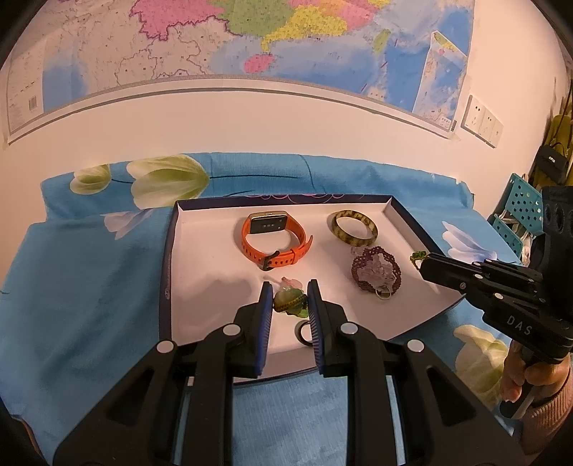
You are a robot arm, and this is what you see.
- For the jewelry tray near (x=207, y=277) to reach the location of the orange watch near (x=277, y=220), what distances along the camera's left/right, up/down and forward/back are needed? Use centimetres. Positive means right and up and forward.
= (+6.1, +5.3, +5.0)
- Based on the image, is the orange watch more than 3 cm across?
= yes
